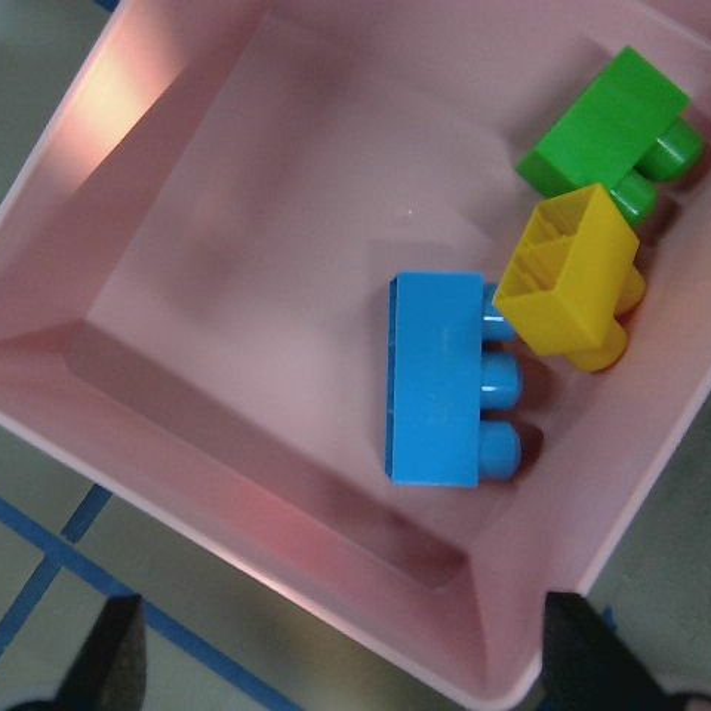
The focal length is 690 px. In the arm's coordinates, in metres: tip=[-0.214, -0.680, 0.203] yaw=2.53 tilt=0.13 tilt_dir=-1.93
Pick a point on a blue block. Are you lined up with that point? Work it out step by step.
Blue block: at (443, 381)
Where the gripper would land: (331, 476)
Offset right in the image: about 0.052 m
Offset up in the image: about 0.049 m
Image right, in the arm's axes = (cos(yaw), sin(yaw)) = (cos(2.53), sin(2.53)) = (-0.819, 0.574)
Image up, in the arm's axes = (-sin(yaw), cos(yaw)) = (-0.574, -0.819)
Move = offset right * image right + offset up * image up = 0.052 * (-0.819, 0.574) + 0.049 * (-0.574, -0.819) = (-0.071, -0.010) m
Target = tip + move = (-0.214, -0.680) + (-0.071, -0.010) = (-0.285, -0.690) m
Length of the move = sqrt((-0.071)^2 + (-0.010)^2) = 0.072 m
Lined up (within 0.02 m)? 0.072 >= 0.02, so no
